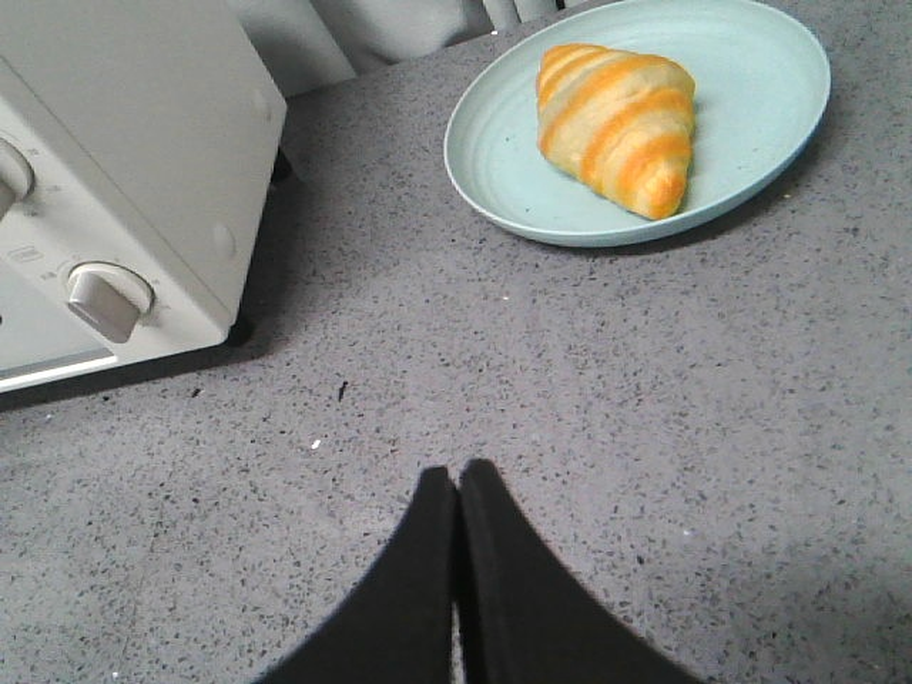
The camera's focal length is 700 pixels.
What two moves in the plane perpendicular to the gripper's axis would put the TCP in line with the round pale teal plate at (499, 158) in m? right 0.027 and up 0.018
how far ahead along the gripper direction is the round pale teal plate at (499, 158)
Report lengths in m. Leave out the unit. 0.334
